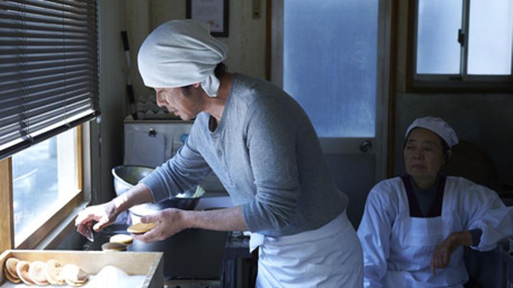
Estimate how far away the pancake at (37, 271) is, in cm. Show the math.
Endpoints: (38, 261), (38, 285)
True size: about 6.4 cm
Size in pixels = 285 - 261 = 24 px
Focal length: about 640 px
Depth = focal length * true size / size in pixels = 640 * 6.4 / 24 = 170.7 cm
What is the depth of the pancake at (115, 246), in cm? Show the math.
Endpoints: (101, 246), (126, 247)
True size: about 8.1 cm
Size in pixels = sqrt((126 - 101)^2 + (247 - 246)^2) = 25 px
Depth = focal length * true size / size in pixels = 640 * 8.1 / 25 = 207.4 cm
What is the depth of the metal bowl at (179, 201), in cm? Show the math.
Endpoints: (111, 173), (196, 205)
True size: about 35.3 cm
Size in pixels = sqrt((196 - 111)^2 + (205 - 173)^2) = 91 px
Depth = focal length * true size / size in pixels = 640 * 35.3 / 91 = 248.3 cm
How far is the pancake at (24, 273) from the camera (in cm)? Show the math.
Endpoints: (22, 260), (27, 284)
True size: about 6.6 cm
Size in pixels = sqrt((27 - 22)^2 + (284 - 260)^2) = 25 px
Depth = focal length * true size / size in pixels = 640 * 6.6 / 25 = 169.0 cm
